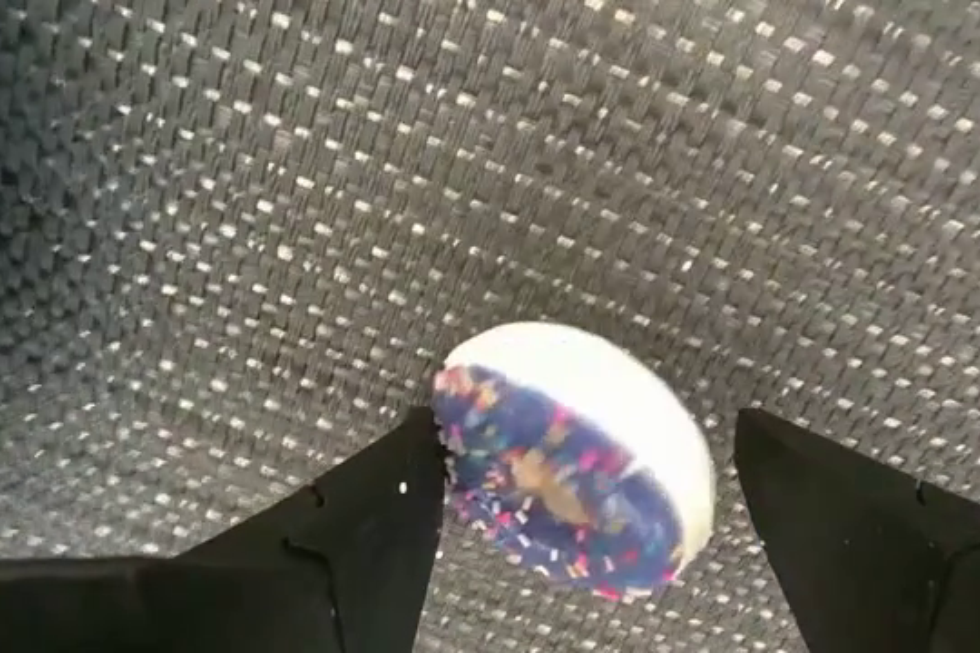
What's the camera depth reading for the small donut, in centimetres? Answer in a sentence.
The small donut appears at a camera distance of 8.9 cm.
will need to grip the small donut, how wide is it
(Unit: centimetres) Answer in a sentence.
The real width of the small donut is roughly 5.0 cm.
